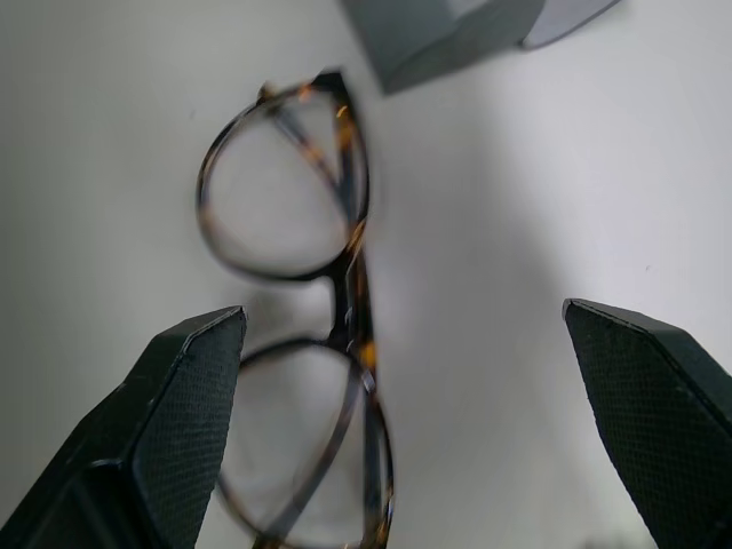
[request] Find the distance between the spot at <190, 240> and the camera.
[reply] 12.5 cm
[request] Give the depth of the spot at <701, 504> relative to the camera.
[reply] 6.2 cm
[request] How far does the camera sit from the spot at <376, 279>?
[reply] 13.8 cm
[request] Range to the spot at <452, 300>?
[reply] 14.3 cm
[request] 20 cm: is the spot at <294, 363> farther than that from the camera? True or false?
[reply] false
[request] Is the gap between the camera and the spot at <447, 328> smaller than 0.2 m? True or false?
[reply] true
